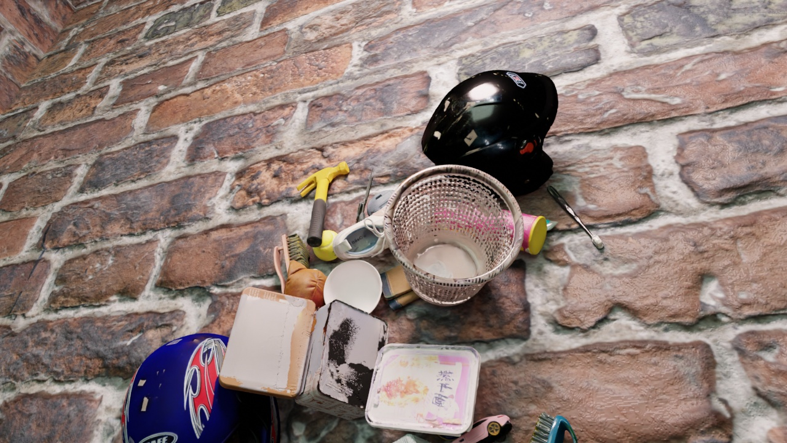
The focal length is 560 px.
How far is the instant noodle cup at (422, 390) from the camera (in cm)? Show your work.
Opposite edges: (368, 392), (477, 392)
Actual size across the view ≈ 16.9 cm
Apparent size = 477 − 368 = 109 px
Depth = focal length × actual size ÷ apparent size = 560 × 16.9 ÷ 109 = 86.8 cm
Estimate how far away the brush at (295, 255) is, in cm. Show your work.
Opposite edges: (296, 233), (283, 293)
Actual size across the view ≈ 13.2 cm
Apparent size = √((296 − 283)² + (293 − 233)²) = 61 px
Depth = focal length × actual size ÷ apparent size = 560 × 13.2 ÷ 61 = 121.2 cm
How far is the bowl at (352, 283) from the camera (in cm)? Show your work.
Opposite edges: (324, 287), (382, 287)
Actual size across the view ≈ 11.4 cm
Apparent size = 382 − 324 = 58 px
Depth = focal length × actual size ÷ apparent size = 560 × 11.4 ÷ 58 = 110.1 cm
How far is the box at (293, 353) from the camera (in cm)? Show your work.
Opposite edges: (230, 330), (374, 368)
Actual size across the view ≈ 25.3 cm
Apparent size = √((374 − 230)² + (368 − 330)²) = 149 px
Depth = focal length × actual size ÷ apparent size = 560 × 25.3 ÷ 149 = 95.1 cm
